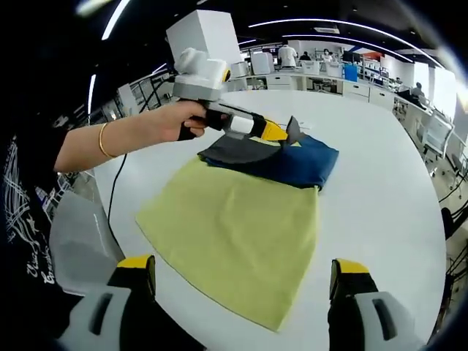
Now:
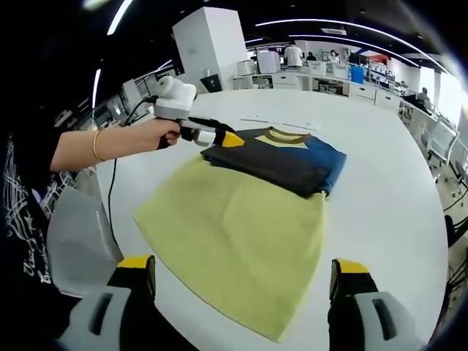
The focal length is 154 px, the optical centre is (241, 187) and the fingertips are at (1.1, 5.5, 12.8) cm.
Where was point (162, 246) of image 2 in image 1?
[164, 244]
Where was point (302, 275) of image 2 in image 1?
[298, 267]
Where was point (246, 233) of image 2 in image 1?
[244, 229]
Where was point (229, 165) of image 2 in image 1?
[225, 165]
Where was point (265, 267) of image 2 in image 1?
[263, 261]
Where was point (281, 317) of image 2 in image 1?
[279, 309]
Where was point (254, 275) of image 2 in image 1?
[252, 270]
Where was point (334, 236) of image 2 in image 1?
[327, 231]
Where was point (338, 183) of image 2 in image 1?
[331, 178]
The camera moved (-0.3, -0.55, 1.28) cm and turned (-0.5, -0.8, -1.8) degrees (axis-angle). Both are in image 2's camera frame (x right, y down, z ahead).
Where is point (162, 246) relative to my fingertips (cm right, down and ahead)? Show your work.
Same point in image 1: (164, 244)
Lens distortion: too large to triangulate
Estimated depth ≈ 23.2 cm
Right of the camera ≈ -13.8 cm
Down from the camera ≈ 10.3 cm
Offset = (right, down, depth) - fingertips = (-13.8, 10.3, 23.2) - (1.1, 5.5, 12.8) = (-14.9, 4.8, 10.4) cm
Between the fingers? no
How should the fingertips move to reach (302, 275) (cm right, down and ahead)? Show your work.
Same point in image 1: (298, 267)
Lens distortion: too large to triangulate
Estimated depth ≈ 16.3 cm
Right of the camera ≈ 7.8 cm
Down from the camera ≈ 11.2 cm
Offset = (right, down, depth) - fingertips = (7.8, 11.2, 16.3) - (1.1, 5.5, 12.8) = (6.7, 5.7, 3.5) cm
Between the fingers? no
